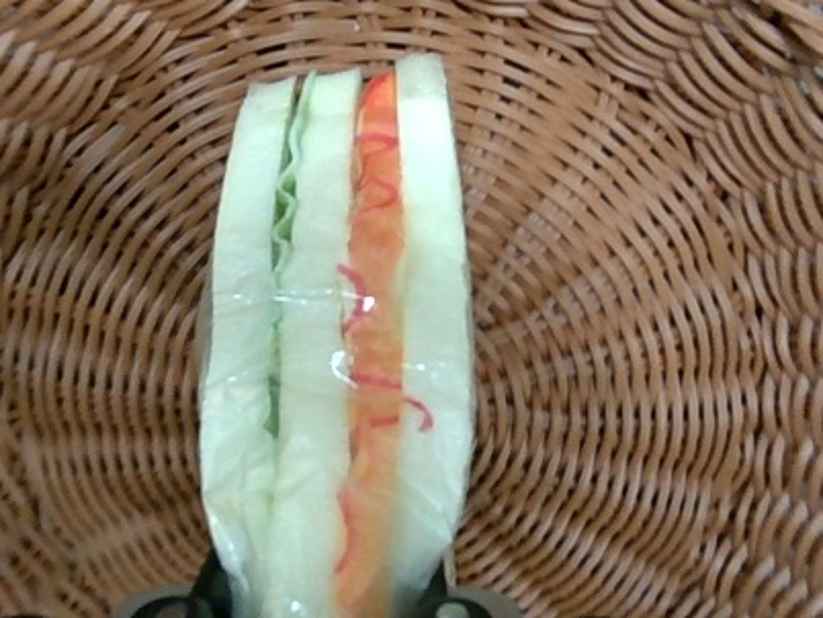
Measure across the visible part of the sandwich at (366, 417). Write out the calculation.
Real size: about 4.7 cm
Endpoints: (201, 417), (473, 417)
Size in the image = 473 - 201 = 272 px
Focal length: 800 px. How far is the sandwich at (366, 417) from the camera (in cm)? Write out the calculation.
Distance = focal length * real size / size in the image = 800 * 4.7 / 272 = 13.8 cm
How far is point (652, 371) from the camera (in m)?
0.219
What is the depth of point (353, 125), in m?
0.160
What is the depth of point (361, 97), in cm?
16.6
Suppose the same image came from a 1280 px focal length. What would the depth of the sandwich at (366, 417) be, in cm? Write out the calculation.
Distance = focal length * real size / size in the image = 1280 * 4.7 / 272 = 22.1 cm
